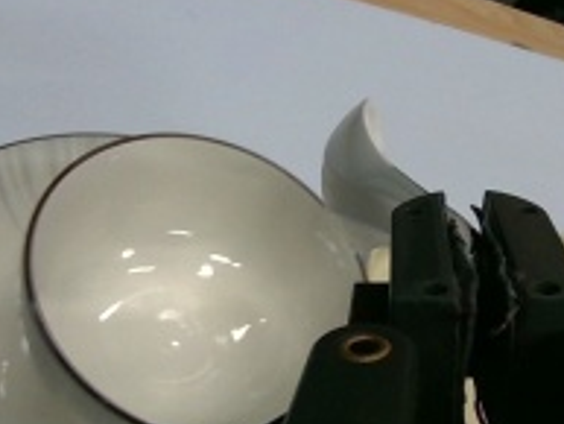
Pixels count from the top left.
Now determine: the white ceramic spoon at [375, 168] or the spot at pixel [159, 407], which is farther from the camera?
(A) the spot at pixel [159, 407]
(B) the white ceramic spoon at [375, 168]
(A) the spot at pixel [159, 407]
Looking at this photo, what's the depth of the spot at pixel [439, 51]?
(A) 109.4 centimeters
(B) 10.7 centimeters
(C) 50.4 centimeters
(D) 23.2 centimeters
(C) 50.4 centimeters
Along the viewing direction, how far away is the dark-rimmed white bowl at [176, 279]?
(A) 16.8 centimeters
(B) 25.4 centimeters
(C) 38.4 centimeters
(B) 25.4 centimeters
